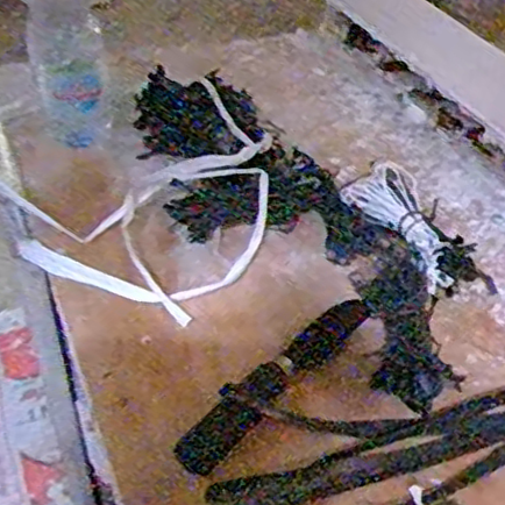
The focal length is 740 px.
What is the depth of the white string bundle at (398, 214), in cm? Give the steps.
Edges: (352, 180), (452, 287)
Real size ~ 13.1 cm
Size in the image = sqrt((452 - 352)**2 + (287 - 180)**2) = 146 px
Distance from the camera = focal length * real size / size in the image = 740 * 13.1 / 146 = 66.4 cm
